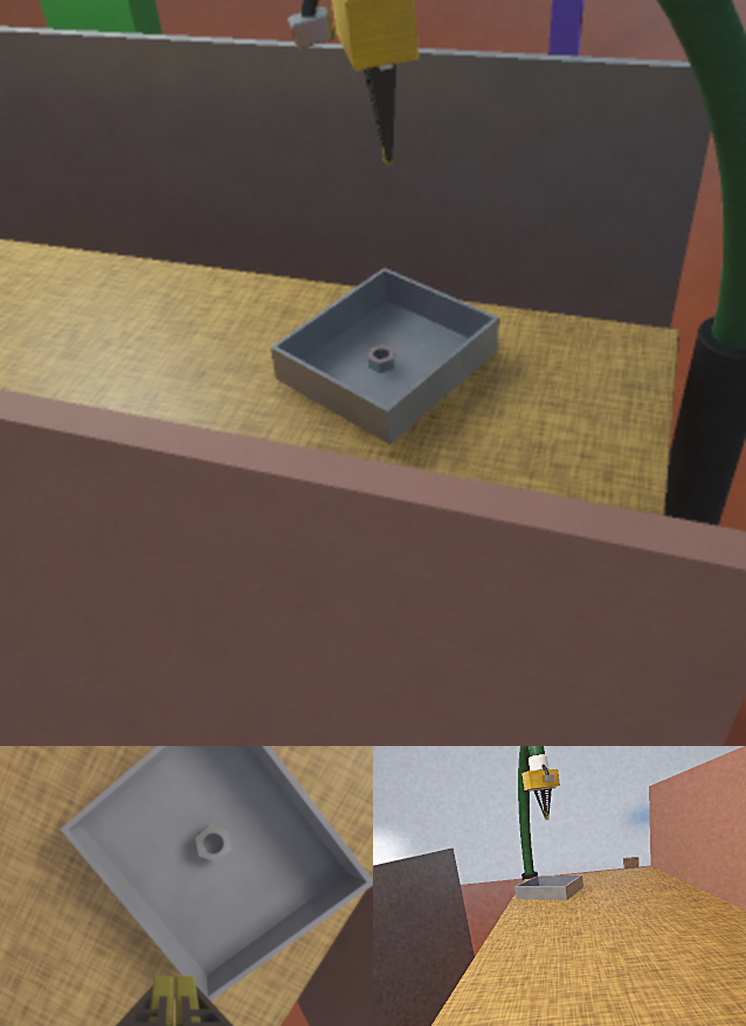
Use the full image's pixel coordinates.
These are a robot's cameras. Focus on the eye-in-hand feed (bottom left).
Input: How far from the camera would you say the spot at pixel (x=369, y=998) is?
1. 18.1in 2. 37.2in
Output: 2
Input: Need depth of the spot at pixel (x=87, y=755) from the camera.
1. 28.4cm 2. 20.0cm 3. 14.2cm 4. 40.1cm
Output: 4
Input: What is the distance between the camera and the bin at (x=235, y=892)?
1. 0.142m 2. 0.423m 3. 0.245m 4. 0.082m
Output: 2
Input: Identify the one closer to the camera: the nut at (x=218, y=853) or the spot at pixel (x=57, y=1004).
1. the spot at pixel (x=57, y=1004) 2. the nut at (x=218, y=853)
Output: 2
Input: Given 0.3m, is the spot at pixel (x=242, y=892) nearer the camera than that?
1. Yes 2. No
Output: 2
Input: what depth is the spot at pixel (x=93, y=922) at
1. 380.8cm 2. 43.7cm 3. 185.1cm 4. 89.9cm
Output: 2
